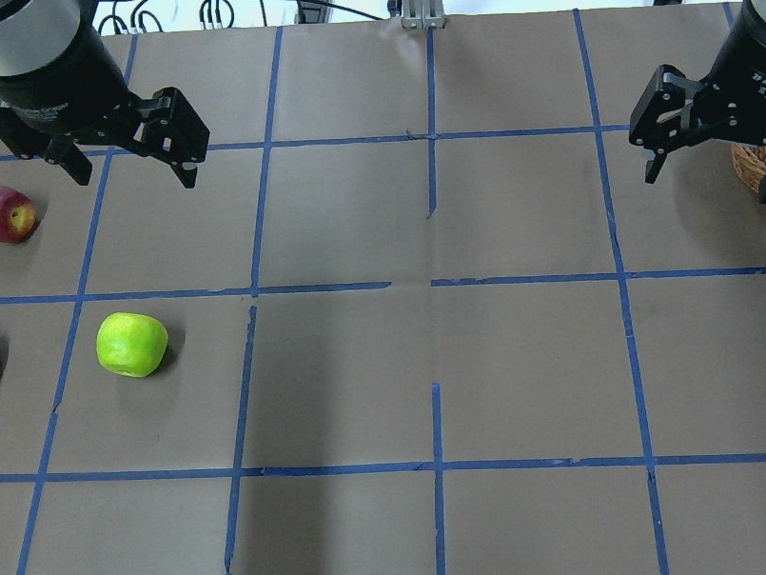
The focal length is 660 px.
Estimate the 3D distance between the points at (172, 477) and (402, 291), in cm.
36.3
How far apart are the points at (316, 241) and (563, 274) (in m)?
0.34
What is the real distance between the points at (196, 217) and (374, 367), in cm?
34.7
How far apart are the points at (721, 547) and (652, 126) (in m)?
0.50
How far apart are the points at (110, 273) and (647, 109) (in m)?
0.74
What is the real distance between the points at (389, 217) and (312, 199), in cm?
11.5
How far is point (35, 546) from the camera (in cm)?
77.3
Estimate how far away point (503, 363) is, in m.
0.83
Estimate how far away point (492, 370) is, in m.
0.83
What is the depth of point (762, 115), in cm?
43.1
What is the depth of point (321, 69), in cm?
104.4
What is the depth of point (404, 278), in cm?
88.9
